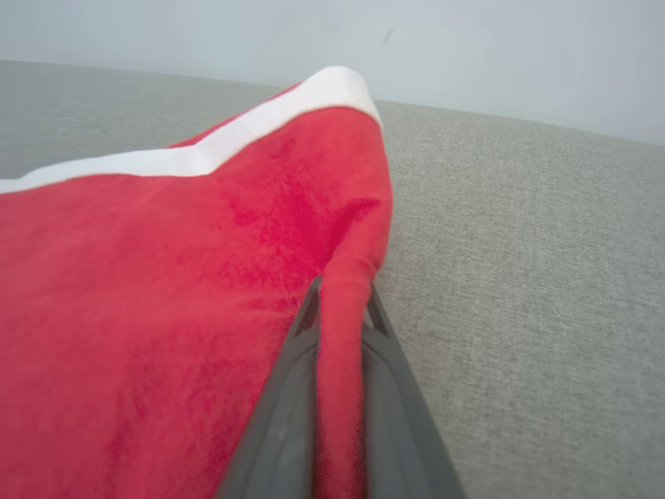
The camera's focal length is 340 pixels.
The distance between the lens and the surface at (269, 46) is 0.43 m.
The estimated depth of the surface at (358, 48) from the camera is 0.39 m.
Looking through the camera, the surface at (144, 143) is about 0.22 m away.
The segment joining the surface at (334, 44) and the surface at (358, 48) has a length of 0.03 m.
